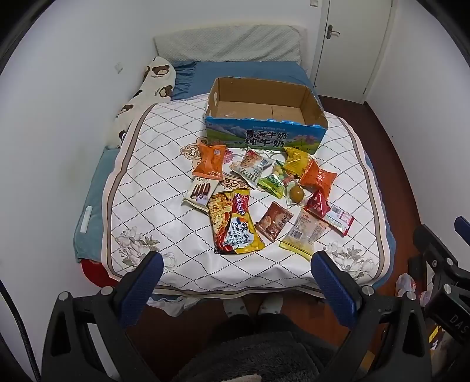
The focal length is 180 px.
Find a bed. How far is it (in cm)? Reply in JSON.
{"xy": [252, 73], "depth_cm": 124.3}
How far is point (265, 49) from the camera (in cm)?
121.6
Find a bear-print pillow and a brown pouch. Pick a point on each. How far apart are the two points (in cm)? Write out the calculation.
Bear-print pillow: pixel (153, 79), depth ~ 108.3 cm
Brown pouch: pixel (273, 220), depth ~ 37.8 cm
Difference in the image plane ~ 121.7 cm
Depth difference = 108.3 - 37.8 = 70.5 cm
Distance = sqrt(difference in the image plane**2 + depth difference**2) = sqrt(121.7**2 + 70.5**2) = 140.6 cm
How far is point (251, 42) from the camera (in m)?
1.168
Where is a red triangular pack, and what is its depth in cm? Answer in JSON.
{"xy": [317, 203], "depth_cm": 38.3}
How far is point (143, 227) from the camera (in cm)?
36.3
